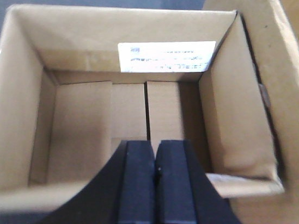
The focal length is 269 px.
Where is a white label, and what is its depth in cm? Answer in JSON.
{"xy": [166, 57], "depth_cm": 29.0}
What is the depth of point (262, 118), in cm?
21.9
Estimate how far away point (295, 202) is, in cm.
18.5
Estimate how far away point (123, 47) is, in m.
0.271
